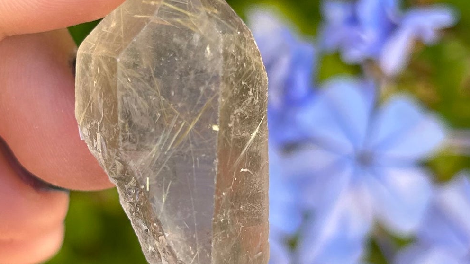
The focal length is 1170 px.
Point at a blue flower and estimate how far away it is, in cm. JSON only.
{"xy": [365, 156], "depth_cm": 18.3}
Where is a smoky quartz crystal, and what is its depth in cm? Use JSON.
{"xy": [183, 141], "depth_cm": 14.9}
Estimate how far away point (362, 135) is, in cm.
18.1
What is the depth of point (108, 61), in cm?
15.1
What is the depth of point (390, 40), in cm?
17.9
